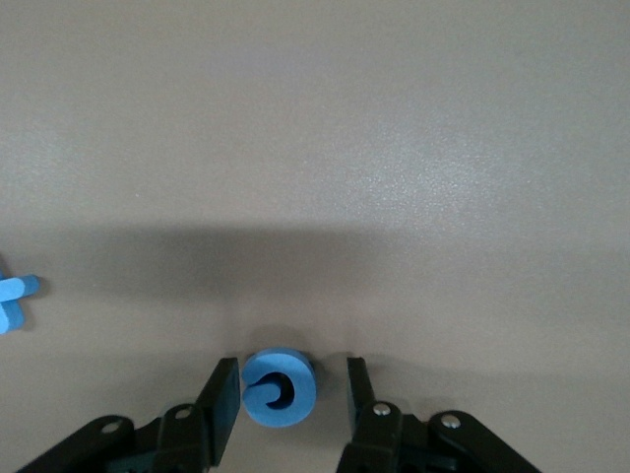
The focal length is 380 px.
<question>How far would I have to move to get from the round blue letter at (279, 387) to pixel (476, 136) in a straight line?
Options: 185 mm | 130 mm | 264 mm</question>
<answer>130 mm</answer>
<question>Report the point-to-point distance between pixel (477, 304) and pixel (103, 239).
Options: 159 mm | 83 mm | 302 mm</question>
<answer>159 mm</answer>
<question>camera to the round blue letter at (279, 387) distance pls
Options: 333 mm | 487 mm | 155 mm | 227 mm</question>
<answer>155 mm</answer>
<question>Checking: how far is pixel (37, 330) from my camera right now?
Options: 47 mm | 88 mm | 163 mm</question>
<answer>163 mm</answer>
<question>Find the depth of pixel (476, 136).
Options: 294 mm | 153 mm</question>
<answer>153 mm</answer>
